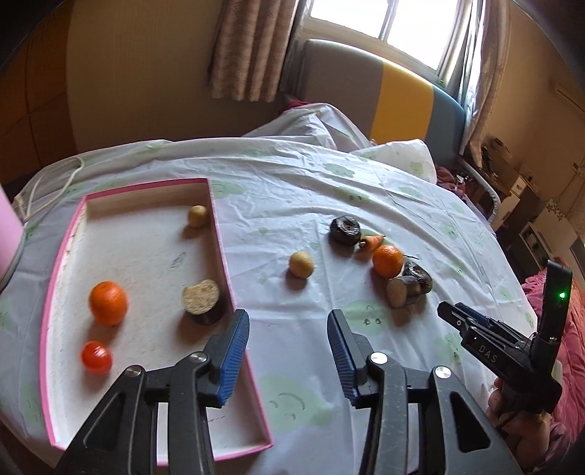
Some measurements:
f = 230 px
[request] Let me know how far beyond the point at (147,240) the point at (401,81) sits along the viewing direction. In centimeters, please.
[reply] 56.5 cm
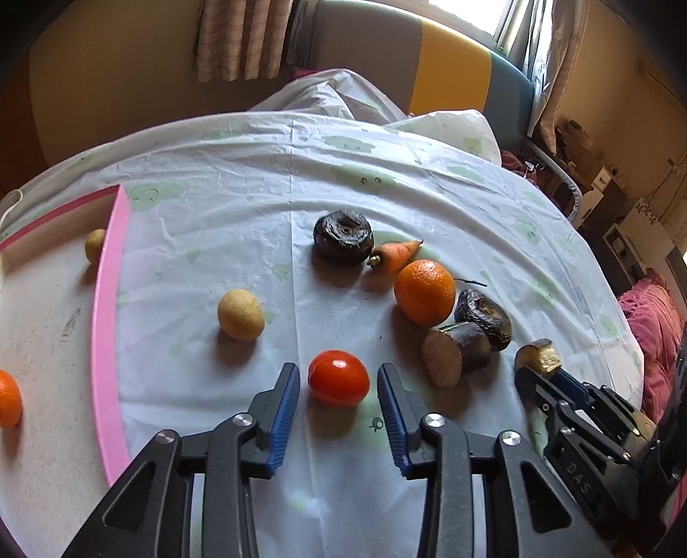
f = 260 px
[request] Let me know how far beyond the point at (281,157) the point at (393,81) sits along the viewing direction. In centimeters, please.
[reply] 45.8 cm
